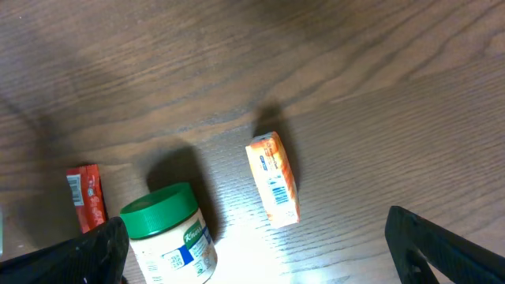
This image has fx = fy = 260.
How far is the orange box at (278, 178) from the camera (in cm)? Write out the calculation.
Real size ≈ 3.0 cm
Edge pixels: (257, 186), (291, 174)
Size in the image = √((291 − 257)² + (186 − 174)²) = 36 px
Depth = focal length × real size / size in the image = 260 × 3.0 / 36 = 21.7 cm
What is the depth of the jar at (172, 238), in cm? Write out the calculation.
Real size ≈ 6.1 cm
Edge pixels: (135, 254), (205, 226)
Size in the image = √((205 − 135)² + (254 − 226)²) = 75 px
Depth = focal length × real size / size in the image = 260 × 6.1 / 75 = 21.1 cm
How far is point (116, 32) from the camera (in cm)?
25.3
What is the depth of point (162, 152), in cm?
26.5
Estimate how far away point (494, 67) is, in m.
0.234
